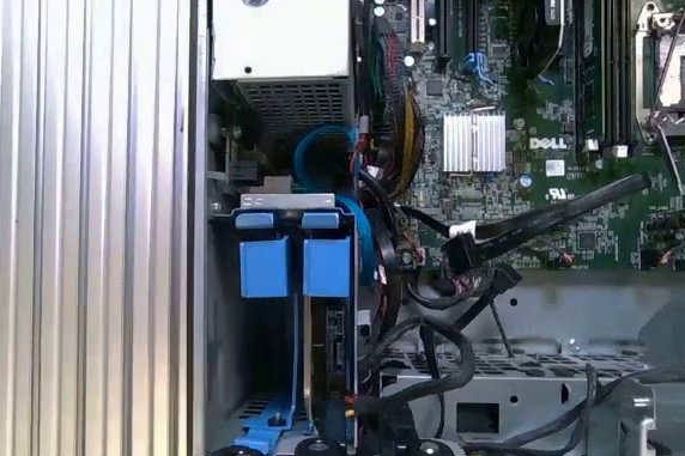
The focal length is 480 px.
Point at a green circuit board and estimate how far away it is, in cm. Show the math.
Location: (608, 239)
Opposite edges: (419, 56), (649, 248)
Size in the image = sqrt((649 - 419)**2 + (248 - 56)**2) = 300 px
Actual size ~ 21.8 cm
Distance from the camera = focal length * actual size / size in the image = 480 * 21.8 / 300 = 34.9 cm
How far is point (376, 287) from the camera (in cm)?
27.1
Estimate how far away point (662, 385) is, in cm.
25.8
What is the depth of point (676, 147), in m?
0.335
